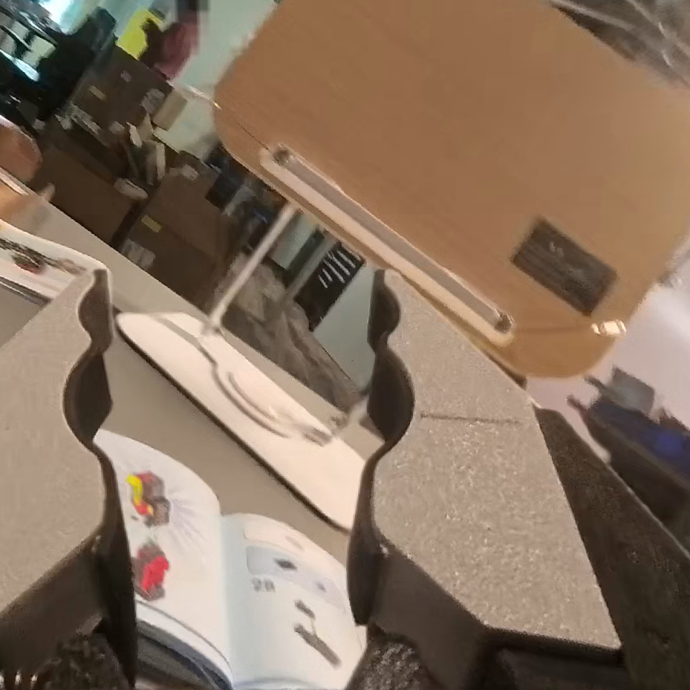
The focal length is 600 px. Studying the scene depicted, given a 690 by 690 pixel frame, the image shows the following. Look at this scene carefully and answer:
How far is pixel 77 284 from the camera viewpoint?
115 mm

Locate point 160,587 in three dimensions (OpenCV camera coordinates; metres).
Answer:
(-0.067, 0.085, 0.205)

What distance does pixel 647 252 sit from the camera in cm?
47.5

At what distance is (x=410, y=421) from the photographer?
0.093 metres

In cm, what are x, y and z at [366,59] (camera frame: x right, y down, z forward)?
(1.0, -21.2, 44.3)

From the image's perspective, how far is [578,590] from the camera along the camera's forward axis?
7.2cm

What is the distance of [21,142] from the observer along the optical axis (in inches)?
19.37

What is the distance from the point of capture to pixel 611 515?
8.3 centimetres

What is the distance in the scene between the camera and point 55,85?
352.0 cm

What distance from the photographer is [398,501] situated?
0.261 feet

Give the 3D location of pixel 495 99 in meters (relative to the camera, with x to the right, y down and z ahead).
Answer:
(0.103, -0.182, 0.460)

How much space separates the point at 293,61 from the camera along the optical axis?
1.419 feet
